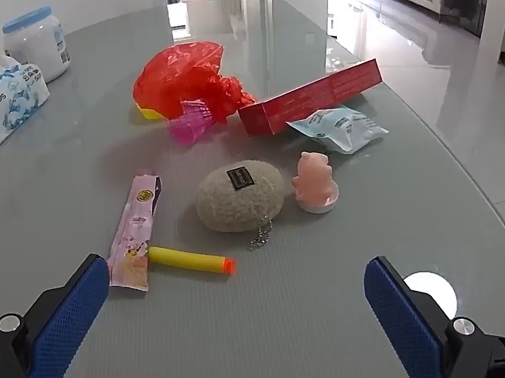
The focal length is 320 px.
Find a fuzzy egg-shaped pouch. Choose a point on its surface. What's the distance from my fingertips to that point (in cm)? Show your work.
Where the fingertips would meet: pixel (237, 251), depth ≈ 13.1 cm
Fuzzy egg-shaped pouch: pixel (240, 195), depth ≈ 24.7 cm
Ahead = object depth - fingertip depth = 24.7 - 13.1 = 11.6 cm
Right of the fingertips ≈ 0.2 cm
Down from the fingertips ≈ -1.4 cm
Total distance = √(ahead² + right² + down²) = √(11.6² + 0.2² + (-1.4)²) = 11.7 cm
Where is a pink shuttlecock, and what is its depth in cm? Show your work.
Position in the image: (193, 125)
Edge pixels: (176, 139), (206, 107)
Size in the image = √((206 - 176)² + (139 - 107)²) = 44 px
Real size ≈ 5.3 cm
Depth = focal length · real size / size in the image = 320 · 5.3 / 44 = 38.5 cm
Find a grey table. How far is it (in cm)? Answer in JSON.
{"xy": [237, 366], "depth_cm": 18.4}
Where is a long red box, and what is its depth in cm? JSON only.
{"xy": [310, 105], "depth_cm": 34.8}
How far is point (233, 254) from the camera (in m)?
0.255
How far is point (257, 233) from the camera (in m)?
0.270
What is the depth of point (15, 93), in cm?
43.8
